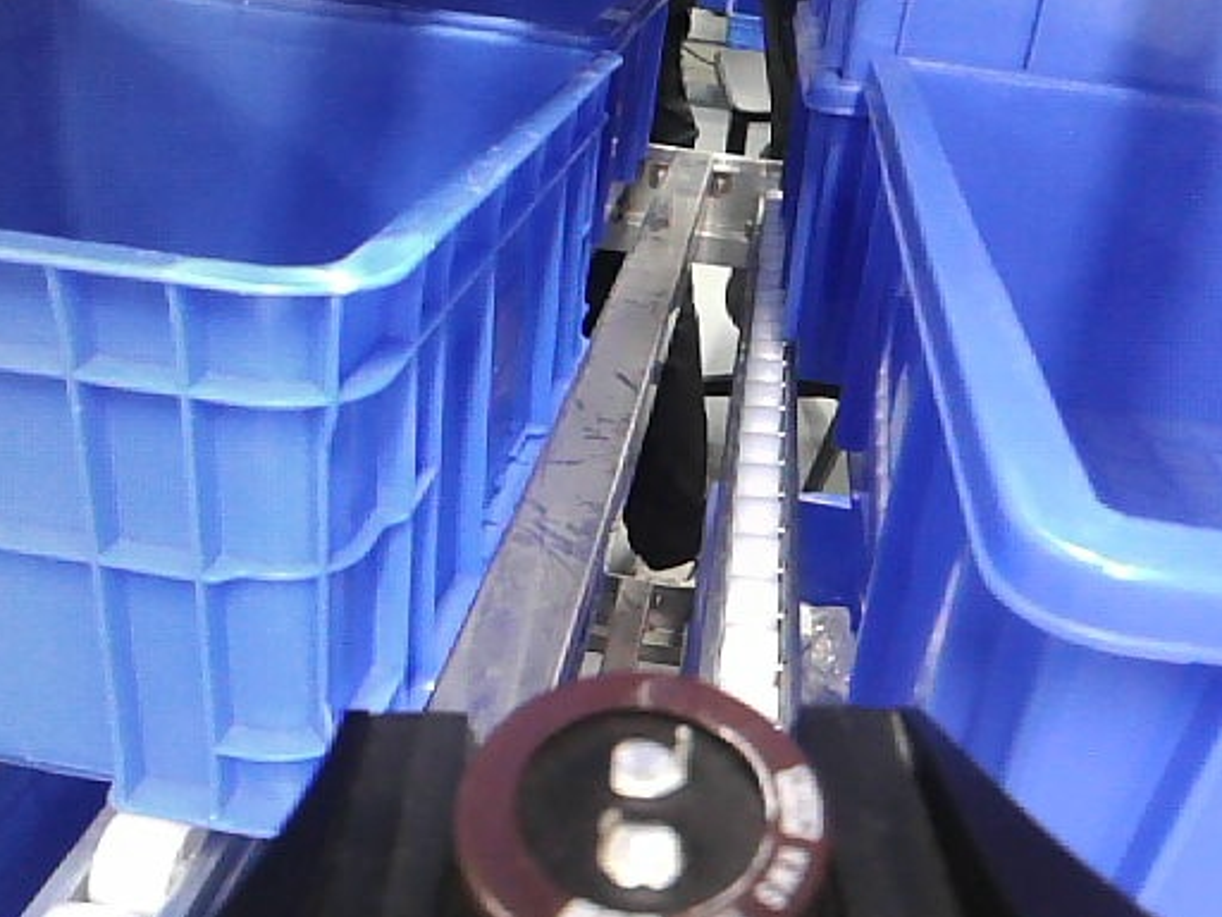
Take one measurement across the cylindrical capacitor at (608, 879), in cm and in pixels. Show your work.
Actual span ~ 2.5 cm
Edges: (464, 879), (822, 879)
Span in the image = 822 - 464 = 358 px
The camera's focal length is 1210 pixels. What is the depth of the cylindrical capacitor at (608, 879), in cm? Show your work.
Distance = focal length * actual span / span in the image = 1210 * 2.5 / 358 = 8.4 cm
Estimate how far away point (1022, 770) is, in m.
0.223
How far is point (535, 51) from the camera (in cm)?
61.0
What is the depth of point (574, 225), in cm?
55.4
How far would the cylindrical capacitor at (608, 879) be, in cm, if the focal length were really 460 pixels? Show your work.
Distance = focal length * actual span / span in the image = 460 * 2.5 / 358 = 3.2 cm
